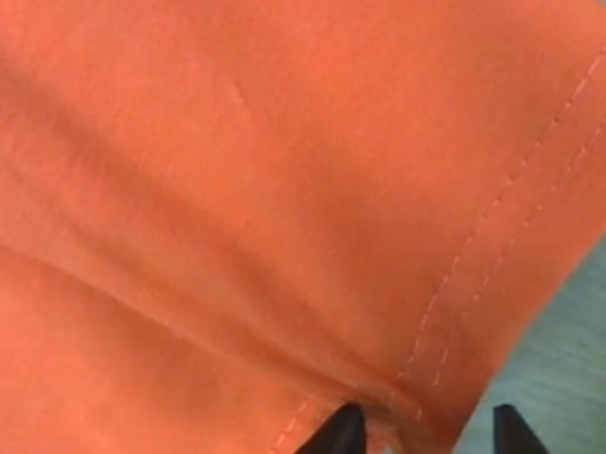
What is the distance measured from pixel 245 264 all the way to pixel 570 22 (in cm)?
6.6

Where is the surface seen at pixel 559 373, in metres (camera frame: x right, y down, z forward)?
(0.049, 0.028, 0.155)

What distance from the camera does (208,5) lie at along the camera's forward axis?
13.2cm

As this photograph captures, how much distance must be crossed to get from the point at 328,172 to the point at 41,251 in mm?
50

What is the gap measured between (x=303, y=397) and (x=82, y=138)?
59 millimetres

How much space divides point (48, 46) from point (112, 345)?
5.3 centimetres

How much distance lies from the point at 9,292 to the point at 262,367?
0.044 metres

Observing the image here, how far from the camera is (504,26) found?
0.428ft

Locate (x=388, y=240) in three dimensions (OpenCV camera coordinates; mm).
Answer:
(15, 2, 145)

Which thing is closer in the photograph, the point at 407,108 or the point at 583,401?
the point at 407,108

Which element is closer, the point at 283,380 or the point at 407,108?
the point at 407,108

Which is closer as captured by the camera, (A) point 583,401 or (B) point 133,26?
(B) point 133,26

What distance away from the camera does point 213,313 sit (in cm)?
15.2

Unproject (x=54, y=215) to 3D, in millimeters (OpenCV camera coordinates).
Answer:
(-39, -1, 145)

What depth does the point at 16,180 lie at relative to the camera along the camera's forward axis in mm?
143

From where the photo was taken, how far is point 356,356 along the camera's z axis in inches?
6.00

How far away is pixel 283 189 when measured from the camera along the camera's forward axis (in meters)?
0.142

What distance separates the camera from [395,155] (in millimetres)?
139

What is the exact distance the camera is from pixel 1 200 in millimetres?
145

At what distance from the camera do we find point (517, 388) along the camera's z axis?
0.513 ft

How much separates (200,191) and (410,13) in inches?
1.71
